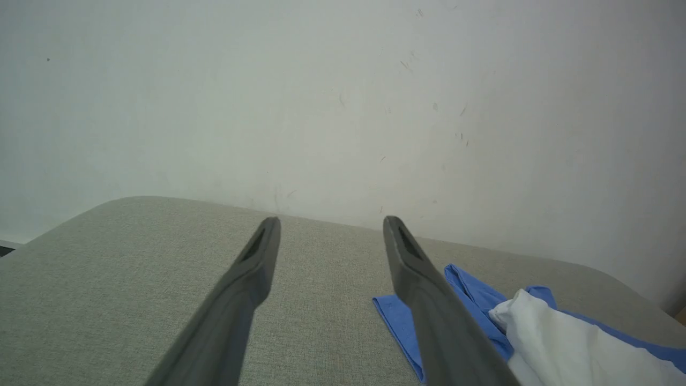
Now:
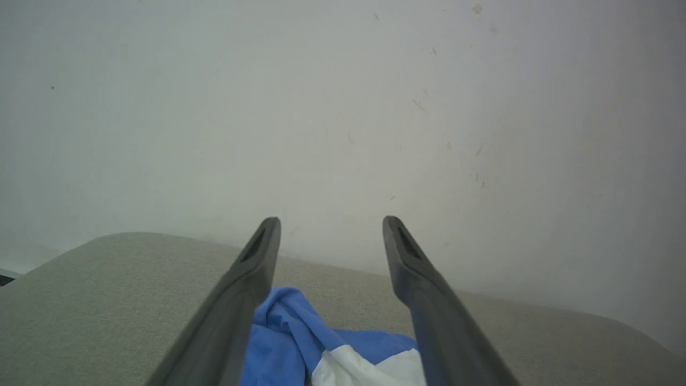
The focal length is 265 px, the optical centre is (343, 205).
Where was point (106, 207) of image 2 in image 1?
[110, 175]
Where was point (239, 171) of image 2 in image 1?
[237, 135]
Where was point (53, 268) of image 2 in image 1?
[73, 223]
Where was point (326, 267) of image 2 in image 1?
[322, 220]
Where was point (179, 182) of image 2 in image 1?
[179, 148]
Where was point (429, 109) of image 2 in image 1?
[416, 71]
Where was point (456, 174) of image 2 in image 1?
[442, 134]
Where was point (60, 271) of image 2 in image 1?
[81, 225]
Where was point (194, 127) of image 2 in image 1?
[191, 93]
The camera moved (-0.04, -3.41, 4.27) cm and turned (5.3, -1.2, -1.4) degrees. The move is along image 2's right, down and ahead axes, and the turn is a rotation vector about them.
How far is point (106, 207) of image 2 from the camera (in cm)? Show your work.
In image 1: (110, 175)
Lens distortion: too large to triangulate
Depth ≈ 60.3 cm
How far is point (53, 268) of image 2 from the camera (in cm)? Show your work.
In image 1: (73, 223)
Lens distortion: too large to triangulate
Depth ≈ 34.2 cm
